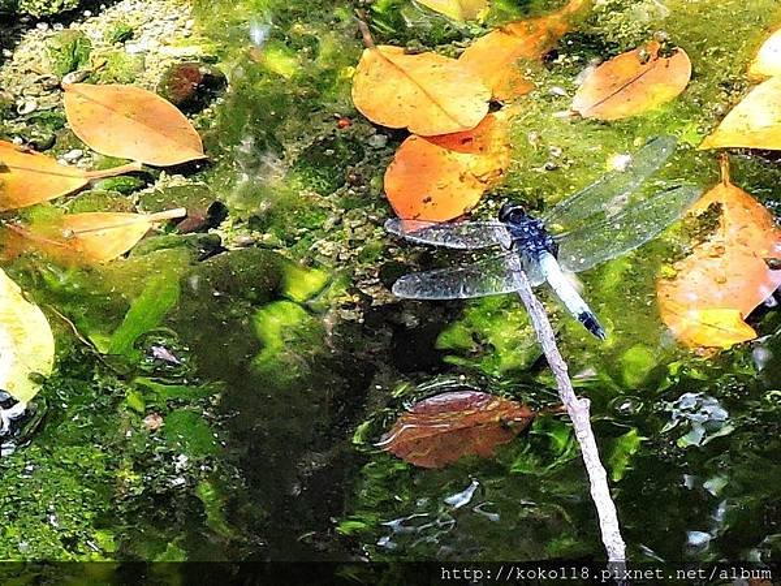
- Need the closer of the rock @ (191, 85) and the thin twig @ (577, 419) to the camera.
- Of the rock @ (191, 85) and the thin twig @ (577, 419), the one in front from the camera's view is the thin twig.
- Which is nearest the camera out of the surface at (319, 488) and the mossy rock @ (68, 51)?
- In this photo, of the surface at (319, 488) and the mossy rock @ (68, 51), the one closer to the camera is the surface at (319, 488).
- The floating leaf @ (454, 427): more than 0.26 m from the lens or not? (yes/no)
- Yes.
